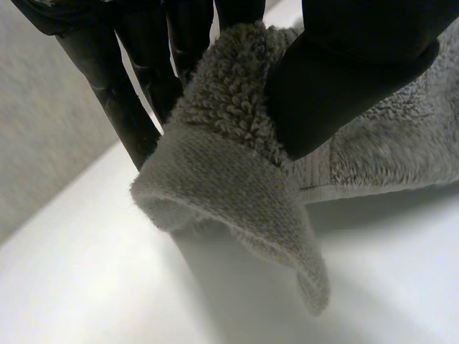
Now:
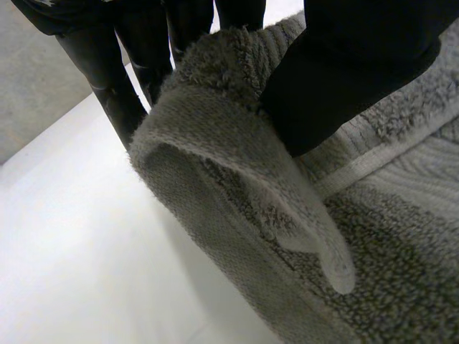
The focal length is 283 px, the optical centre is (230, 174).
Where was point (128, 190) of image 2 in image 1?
[101, 286]
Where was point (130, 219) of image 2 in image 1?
[103, 316]
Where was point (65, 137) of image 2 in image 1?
[44, 230]
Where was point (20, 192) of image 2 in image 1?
out of view
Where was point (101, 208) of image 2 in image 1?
[77, 307]
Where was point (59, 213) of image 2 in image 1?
[37, 314]
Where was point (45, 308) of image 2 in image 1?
out of view
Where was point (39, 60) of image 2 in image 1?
[20, 160]
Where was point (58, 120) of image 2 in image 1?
[37, 211]
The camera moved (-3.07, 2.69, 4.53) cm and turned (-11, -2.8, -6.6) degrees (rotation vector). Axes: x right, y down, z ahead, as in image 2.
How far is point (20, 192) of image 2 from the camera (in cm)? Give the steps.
Same point in image 1: out of view, so can't triangulate
Estimated depth ≈ 38.3 cm
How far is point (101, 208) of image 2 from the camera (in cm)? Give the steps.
Same point in image 1: (77, 307)
Lens distortion: small
With the camera's turn undone = (77, 307) rotated by (11, 2.8, 6.6) degrees = (93, 228)
Parallax in y = 228 − 208 = 20 px
Pixels from centre = 228 − 174 = 54 px
Depth = (focal length × move down − pixels from centre × move ahead) / parallax = (283 × 2.69 − 54 × 4.53) / 20 = (761.27 − 244.62) / 20 = 516.65 / 20 = 25.8 cm
